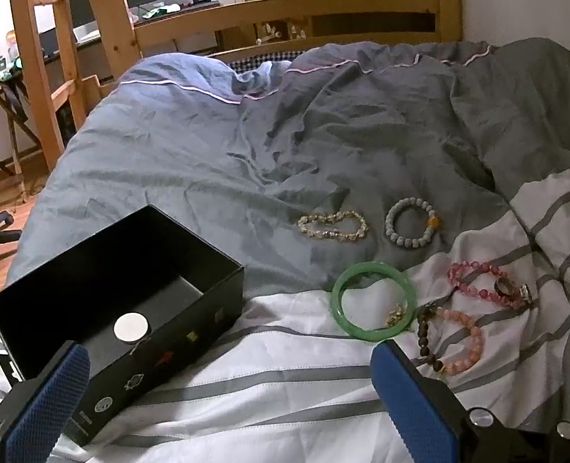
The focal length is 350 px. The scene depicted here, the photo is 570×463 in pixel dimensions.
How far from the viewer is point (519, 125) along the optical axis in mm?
387

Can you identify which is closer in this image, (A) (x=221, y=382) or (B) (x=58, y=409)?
(B) (x=58, y=409)

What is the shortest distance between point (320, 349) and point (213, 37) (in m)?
1.998

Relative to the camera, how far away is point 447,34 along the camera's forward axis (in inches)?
40.22

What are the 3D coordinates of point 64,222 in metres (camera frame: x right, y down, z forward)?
(-0.246, -0.013, 0.340)

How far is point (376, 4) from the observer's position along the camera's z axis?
925mm

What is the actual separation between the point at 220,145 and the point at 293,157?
117 millimetres

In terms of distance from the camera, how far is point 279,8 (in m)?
0.876

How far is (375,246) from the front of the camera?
33.6 cm

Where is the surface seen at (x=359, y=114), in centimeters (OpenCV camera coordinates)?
(12.0, -18.2, 52.5)

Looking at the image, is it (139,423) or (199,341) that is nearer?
(139,423)

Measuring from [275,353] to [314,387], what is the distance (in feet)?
0.127

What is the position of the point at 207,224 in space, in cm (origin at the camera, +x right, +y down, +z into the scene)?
(-7.8, -0.7, 35.4)

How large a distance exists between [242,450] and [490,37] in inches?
50.29

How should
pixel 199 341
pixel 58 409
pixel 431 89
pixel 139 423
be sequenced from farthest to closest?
pixel 431 89, pixel 199 341, pixel 139 423, pixel 58 409

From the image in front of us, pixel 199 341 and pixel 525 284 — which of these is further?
pixel 525 284

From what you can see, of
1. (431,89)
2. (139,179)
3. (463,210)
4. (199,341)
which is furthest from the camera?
(431,89)

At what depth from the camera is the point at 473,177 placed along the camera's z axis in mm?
389

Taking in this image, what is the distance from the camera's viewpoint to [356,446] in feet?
0.600

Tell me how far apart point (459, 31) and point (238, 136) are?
3.427 feet

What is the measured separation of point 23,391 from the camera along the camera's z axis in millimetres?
65

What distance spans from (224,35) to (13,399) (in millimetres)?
1961

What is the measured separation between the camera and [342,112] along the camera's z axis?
1.734 ft
